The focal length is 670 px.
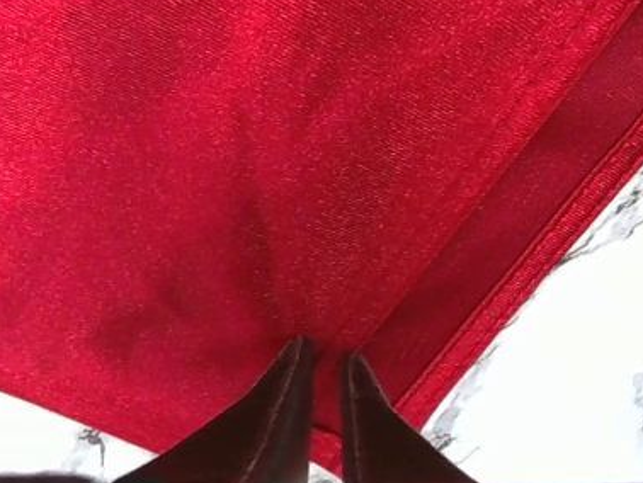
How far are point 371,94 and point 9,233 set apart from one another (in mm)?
78

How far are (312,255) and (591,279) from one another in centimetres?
6.0

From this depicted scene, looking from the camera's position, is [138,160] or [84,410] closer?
[138,160]

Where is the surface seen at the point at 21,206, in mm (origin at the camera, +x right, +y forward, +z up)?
(-59, 135, 7)

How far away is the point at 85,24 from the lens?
11.8 cm

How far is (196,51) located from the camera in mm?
119

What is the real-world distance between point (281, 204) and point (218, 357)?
4.1 centimetres

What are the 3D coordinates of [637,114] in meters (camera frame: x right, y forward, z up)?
(0.057, 0.120, 0.023)

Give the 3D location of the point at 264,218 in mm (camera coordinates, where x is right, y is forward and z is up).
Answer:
(-11, 132, 4)

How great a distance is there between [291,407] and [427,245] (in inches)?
1.77

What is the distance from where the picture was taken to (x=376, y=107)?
12.1cm

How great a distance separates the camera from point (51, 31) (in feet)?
0.390

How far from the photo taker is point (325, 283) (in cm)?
13.8

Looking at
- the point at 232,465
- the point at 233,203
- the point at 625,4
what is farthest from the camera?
the point at 233,203

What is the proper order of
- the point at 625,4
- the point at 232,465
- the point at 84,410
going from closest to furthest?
the point at 232,465 → the point at 625,4 → the point at 84,410

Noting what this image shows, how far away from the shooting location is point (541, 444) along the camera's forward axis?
0.530 ft

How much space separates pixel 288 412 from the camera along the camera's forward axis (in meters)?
0.103

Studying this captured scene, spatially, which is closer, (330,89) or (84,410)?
(330,89)

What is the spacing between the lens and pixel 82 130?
0.127 m

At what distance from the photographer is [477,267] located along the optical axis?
0.445ft

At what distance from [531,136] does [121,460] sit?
0.418 feet

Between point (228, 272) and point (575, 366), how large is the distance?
3.23 inches
